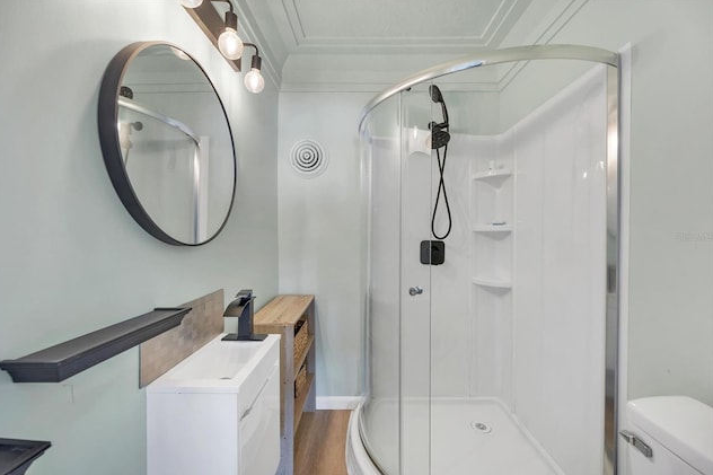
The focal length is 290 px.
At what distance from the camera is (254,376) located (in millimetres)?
980

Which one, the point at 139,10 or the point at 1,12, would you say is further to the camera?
the point at 139,10

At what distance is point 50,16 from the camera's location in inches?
24.7

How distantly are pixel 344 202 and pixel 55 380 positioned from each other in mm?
1767

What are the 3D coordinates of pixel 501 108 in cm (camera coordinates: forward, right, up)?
(185, 93, 83)

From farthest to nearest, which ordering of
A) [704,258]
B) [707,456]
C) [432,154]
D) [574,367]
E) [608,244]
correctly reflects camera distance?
[432,154]
[574,367]
[608,244]
[704,258]
[707,456]

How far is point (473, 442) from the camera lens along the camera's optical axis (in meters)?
1.63

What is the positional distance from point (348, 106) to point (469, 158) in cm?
97

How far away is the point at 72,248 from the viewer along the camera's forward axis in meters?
0.68

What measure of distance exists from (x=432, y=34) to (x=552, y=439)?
2.44 m

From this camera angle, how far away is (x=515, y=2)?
159 cm

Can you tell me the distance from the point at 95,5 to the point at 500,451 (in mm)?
2418

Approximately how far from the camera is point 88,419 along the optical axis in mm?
724

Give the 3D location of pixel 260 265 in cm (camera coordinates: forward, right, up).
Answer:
(182, -61, -18)

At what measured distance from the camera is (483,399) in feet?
6.24

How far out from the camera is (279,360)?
1.32 meters

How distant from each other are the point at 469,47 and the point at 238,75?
5.07ft

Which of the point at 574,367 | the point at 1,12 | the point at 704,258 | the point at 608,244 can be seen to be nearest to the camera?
the point at 1,12

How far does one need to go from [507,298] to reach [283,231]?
5.33 ft

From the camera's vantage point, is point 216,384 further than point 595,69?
No

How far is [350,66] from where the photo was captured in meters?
2.13

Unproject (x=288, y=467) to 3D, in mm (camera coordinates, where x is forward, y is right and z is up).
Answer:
(1506, -357, -1200)

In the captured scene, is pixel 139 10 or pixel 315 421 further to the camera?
pixel 315 421
